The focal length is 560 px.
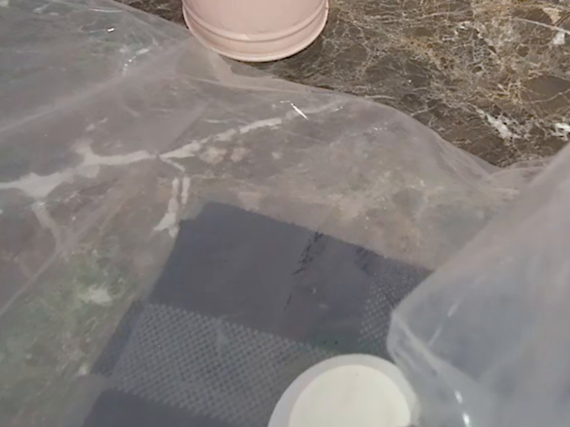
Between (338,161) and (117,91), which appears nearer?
(338,161)

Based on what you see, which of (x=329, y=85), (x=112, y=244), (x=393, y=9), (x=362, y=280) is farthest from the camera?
(x=393, y=9)

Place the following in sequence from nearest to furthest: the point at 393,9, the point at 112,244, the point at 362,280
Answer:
the point at 362,280
the point at 112,244
the point at 393,9

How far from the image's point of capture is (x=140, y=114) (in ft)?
1.11

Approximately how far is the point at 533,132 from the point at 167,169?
0.693 ft

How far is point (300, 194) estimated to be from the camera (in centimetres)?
31.0

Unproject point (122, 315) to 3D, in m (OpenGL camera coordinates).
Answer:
(-0.069, -0.042, -0.289)

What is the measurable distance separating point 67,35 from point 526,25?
0.29m

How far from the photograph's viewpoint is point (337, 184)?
31.1cm

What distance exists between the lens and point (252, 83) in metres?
0.35

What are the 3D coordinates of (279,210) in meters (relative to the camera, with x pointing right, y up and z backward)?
(0.000, 0.003, -0.307)

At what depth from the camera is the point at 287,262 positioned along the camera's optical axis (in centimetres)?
29.3

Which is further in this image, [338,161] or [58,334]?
[338,161]

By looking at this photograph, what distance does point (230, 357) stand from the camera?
275 millimetres

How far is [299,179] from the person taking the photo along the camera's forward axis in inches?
12.38

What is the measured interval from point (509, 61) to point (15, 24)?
0.30 meters

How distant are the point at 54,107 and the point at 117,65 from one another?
4.0cm

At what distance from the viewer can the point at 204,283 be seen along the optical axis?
29.3 centimetres

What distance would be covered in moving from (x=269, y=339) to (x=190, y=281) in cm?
4.7

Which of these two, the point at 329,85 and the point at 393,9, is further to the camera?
the point at 393,9

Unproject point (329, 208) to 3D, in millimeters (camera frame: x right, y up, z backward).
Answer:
(25, 3, -305)

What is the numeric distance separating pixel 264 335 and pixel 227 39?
0.539ft

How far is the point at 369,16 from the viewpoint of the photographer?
1.213 feet
